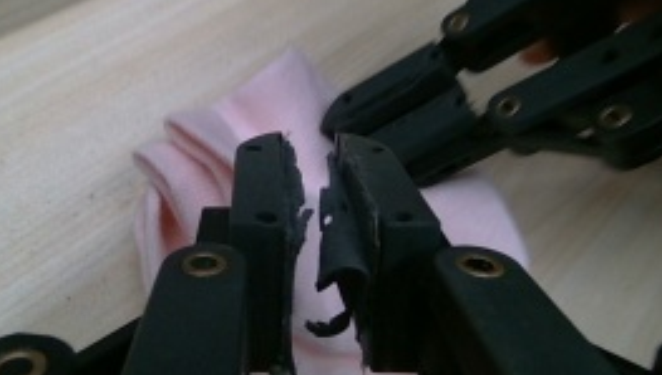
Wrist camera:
measured distance the sock seen at x=200, y=162 to the point at x=139, y=86: 0.04m
depth at the point at x=255, y=99: 0.16m
nearest to cam (the point at x=549, y=230|the point at x=429, y=162): The point at x=429, y=162
closest between the sock seen at x=200, y=162 and the point at x=242, y=212: The point at x=242, y=212
the point at x=242, y=212 / the point at x=81, y=260 distance: 0.08m
the point at x=139, y=86 vs the point at x=81, y=260 nearer: The point at x=81, y=260
depth of the point at x=346, y=122: 0.15m
